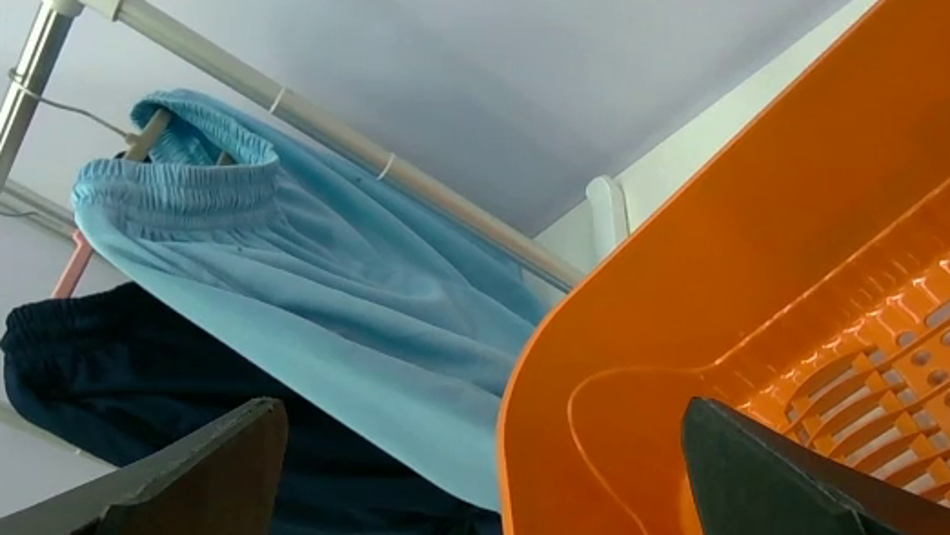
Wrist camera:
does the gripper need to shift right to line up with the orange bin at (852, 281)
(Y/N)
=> Y
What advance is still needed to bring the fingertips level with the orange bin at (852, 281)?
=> Something like 19.9 cm.
